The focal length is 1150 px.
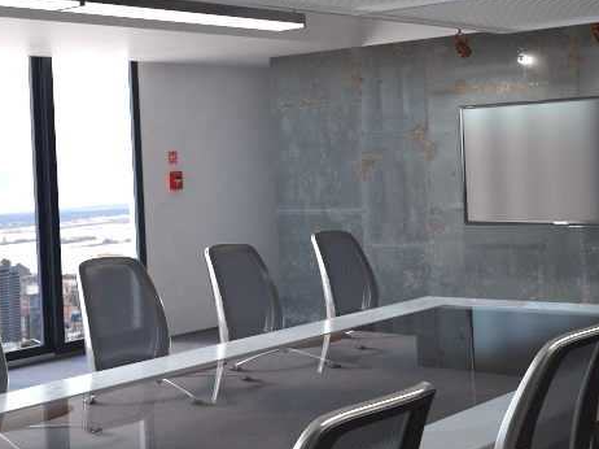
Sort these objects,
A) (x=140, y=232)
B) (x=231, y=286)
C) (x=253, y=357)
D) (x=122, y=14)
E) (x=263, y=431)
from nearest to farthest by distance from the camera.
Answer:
(x=263, y=431), (x=253, y=357), (x=231, y=286), (x=122, y=14), (x=140, y=232)

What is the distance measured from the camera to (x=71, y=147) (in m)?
9.77

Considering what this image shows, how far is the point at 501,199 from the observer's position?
9.19 m

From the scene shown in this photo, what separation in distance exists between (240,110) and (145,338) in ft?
20.8

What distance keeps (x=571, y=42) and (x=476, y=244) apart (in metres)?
1.76

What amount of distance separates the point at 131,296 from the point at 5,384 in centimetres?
96

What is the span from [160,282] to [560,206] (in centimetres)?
373

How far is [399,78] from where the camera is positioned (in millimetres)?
9778

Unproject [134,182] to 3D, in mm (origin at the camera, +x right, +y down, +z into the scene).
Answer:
(-1505, -382, 10393)

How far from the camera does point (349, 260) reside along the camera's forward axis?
22.5 ft

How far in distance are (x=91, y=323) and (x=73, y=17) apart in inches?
107

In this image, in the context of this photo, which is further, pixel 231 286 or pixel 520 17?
pixel 520 17

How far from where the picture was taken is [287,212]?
10577mm

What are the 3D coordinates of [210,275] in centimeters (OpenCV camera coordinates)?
(-46, 26, 590)

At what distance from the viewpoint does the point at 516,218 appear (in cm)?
913

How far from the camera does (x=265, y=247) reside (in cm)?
1191

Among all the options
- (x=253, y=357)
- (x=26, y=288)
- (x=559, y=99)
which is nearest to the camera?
(x=253, y=357)

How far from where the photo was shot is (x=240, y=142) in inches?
456

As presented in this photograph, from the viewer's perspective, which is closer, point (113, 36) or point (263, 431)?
point (263, 431)

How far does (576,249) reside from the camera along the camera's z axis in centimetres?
900

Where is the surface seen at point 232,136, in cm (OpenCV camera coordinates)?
(-67, -88, 1149)

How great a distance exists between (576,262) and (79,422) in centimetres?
590

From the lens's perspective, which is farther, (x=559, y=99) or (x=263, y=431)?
(x=559, y=99)
